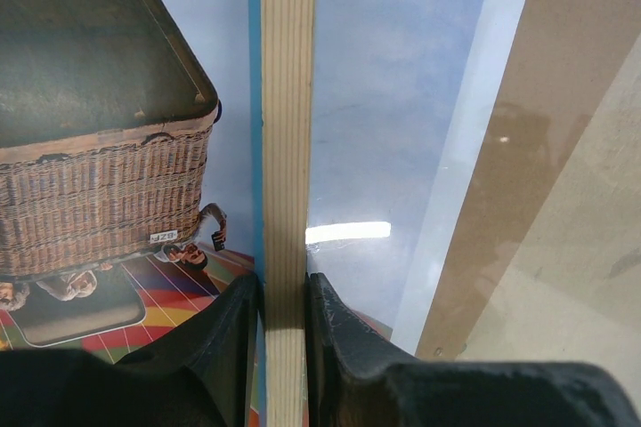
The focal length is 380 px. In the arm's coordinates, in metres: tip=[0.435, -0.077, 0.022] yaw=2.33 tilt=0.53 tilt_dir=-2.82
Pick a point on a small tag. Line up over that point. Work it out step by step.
Small tag: pixel (165, 236)
Going straight down, the gripper lands at: (283, 281)
Offset right in the image: about -0.042 m
Offset up in the image: about 0.022 m
Image right, in the arm's axes = (cos(yaw), sin(yaw)) = (cos(2.33), sin(2.33)) = (-0.688, 0.725)
Image up, in the arm's axes = (-sin(yaw), cos(yaw)) = (-0.725, -0.688)
Move = offset right * image right + offset up * image up = -0.042 * (-0.688, 0.725) + 0.022 * (-0.725, -0.688) = (0.013, -0.046) m
New position = tip + move = (0.435, -0.077) + (0.013, -0.046) = (0.448, -0.123) m
Distance to move = sqrt(0.013^2 + (-0.046)^2) = 0.048 m
Lined up to begin with (within 0.02 m)? 0.048 >= 0.02, so no
